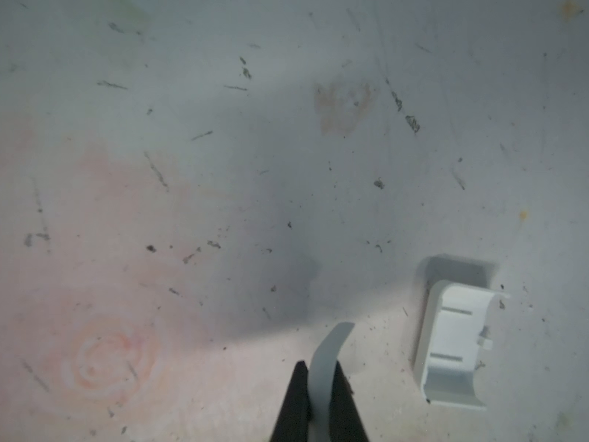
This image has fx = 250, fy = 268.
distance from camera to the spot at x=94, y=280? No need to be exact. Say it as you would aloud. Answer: Eleven centimetres.
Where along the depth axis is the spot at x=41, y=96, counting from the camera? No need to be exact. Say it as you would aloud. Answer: Eleven centimetres.
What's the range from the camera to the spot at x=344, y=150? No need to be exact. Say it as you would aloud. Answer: Twelve centimetres.
